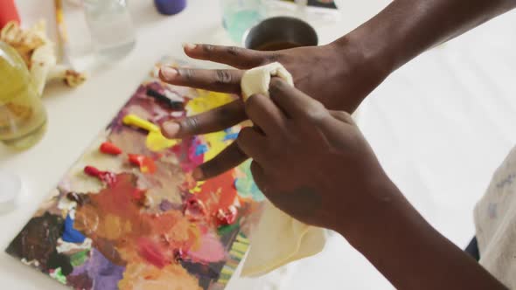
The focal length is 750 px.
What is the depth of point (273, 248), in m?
0.710
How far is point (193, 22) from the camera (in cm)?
92.3
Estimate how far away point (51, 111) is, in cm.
84.3
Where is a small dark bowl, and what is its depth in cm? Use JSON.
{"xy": [280, 34], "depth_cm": 82.2}
